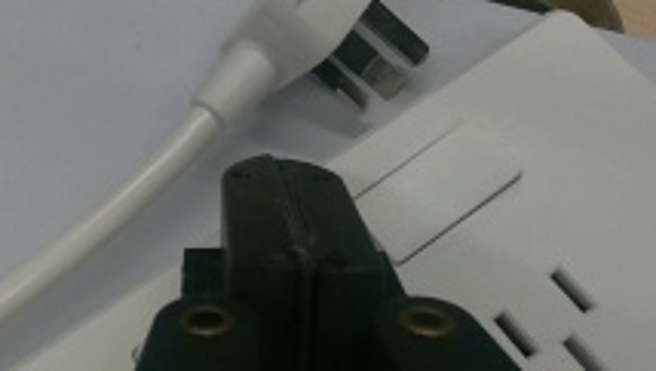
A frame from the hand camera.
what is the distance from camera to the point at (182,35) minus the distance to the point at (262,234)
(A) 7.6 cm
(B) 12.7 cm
(A) 7.6 cm
